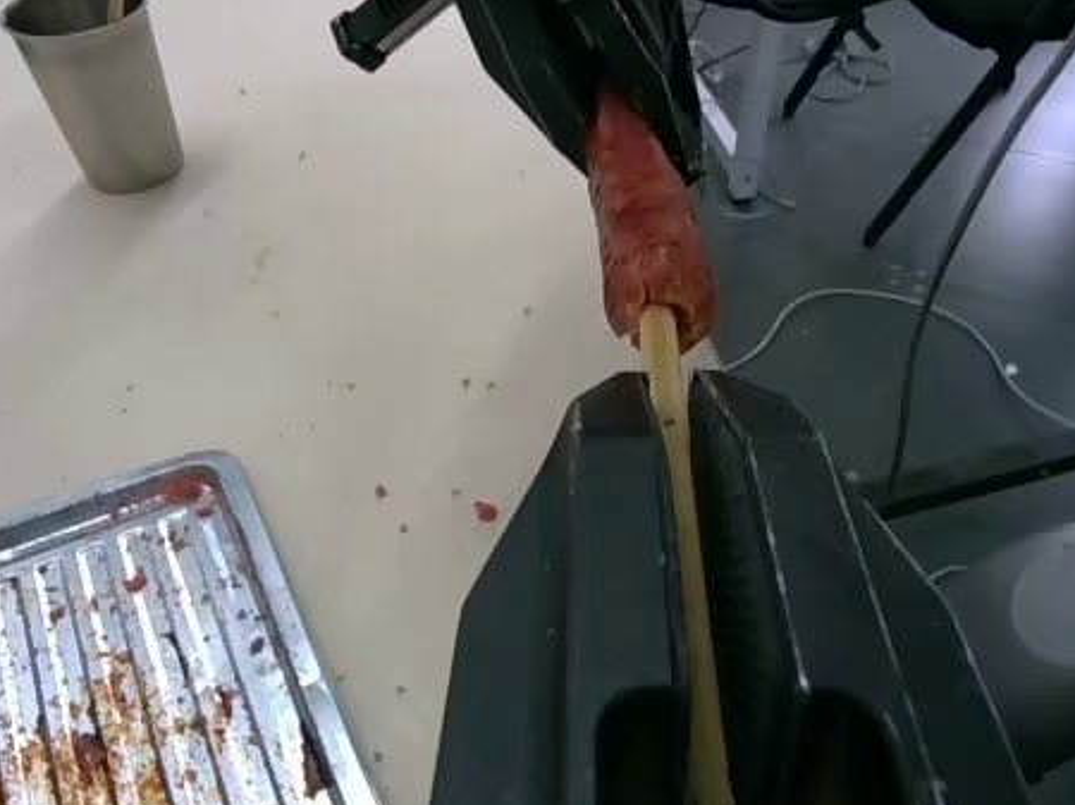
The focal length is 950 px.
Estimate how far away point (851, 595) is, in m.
0.064
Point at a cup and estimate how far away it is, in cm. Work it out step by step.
Pixel: (96, 89)
Opposite edges: (44, 100), (164, 70)
Apparent size = √((164 - 44)² + (100 - 70)²) = 124 px
True size ≈ 5.3 cm
Depth = focal length · true size / apparent size = 950 · 5.3 / 124 = 40.6 cm
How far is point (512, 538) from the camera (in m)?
0.073
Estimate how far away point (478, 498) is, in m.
0.311
